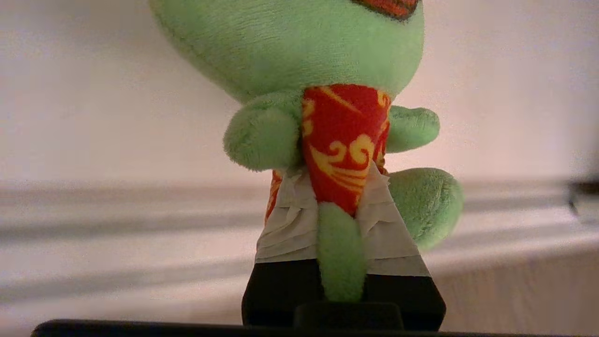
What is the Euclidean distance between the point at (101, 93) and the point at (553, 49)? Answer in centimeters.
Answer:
51.6
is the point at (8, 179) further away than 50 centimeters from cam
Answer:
No
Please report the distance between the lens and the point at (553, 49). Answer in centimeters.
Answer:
39.4
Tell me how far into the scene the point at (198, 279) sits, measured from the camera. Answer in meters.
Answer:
0.243
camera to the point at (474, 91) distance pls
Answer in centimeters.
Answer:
34.0
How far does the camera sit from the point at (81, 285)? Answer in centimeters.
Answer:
21.4
